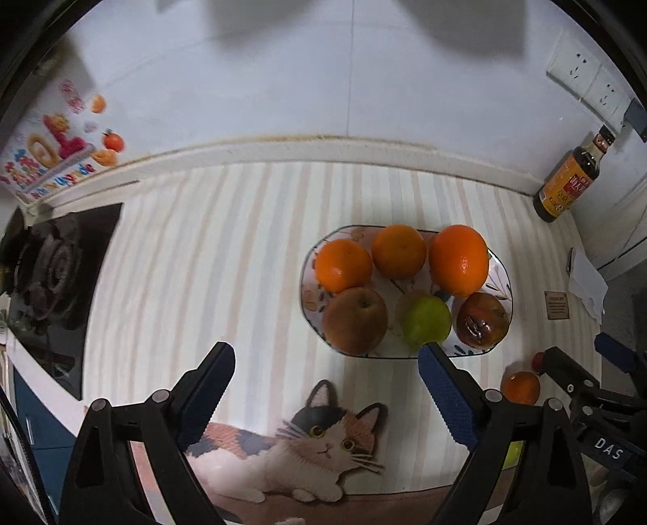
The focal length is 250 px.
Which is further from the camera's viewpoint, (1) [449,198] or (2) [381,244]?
(1) [449,198]

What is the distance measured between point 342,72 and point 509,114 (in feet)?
0.82

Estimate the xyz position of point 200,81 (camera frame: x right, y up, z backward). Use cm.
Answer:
(-17.1, 26.6, -23.1)

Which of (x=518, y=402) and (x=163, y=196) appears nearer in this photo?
(x=518, y=402)

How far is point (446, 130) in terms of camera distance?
29.8 cm

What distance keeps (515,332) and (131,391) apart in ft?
1.85

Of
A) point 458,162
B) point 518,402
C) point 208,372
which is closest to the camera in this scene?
point 208,372

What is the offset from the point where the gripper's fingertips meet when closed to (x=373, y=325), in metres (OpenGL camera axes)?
(0.044, -0.011, -0.090)

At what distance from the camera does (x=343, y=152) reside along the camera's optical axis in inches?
14.08

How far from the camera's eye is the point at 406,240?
256 millimetres

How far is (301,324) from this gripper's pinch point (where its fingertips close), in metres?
0.16

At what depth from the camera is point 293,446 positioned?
0.24m

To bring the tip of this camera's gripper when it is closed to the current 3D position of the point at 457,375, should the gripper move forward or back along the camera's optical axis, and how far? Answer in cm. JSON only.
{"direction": "back", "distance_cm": 5.1}

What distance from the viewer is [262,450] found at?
23.4cm

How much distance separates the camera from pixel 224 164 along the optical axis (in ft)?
1.26

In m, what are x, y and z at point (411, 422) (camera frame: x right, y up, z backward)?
(0.102, -0.173, -0.242)

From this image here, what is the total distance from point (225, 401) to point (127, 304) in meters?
0.22

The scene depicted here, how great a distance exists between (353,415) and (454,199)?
0.35 m

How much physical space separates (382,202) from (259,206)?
181 millimetres

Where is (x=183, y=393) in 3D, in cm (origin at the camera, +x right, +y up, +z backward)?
(-4.9, -4.1, -6.8)

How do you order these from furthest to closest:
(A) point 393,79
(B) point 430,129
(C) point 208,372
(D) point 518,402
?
(B) point 430,129, (A) point 393,79, (D) point 518,402, (C) point 208,372

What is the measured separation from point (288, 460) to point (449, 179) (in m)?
0.48

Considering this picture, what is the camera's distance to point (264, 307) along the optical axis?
296 millimetres

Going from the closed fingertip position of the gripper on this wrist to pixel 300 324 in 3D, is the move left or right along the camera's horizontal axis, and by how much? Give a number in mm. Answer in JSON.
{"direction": "left", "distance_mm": 28}

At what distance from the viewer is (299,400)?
257 millimetres

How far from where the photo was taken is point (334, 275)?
253 mm

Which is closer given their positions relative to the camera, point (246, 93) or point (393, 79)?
point (393, 79)
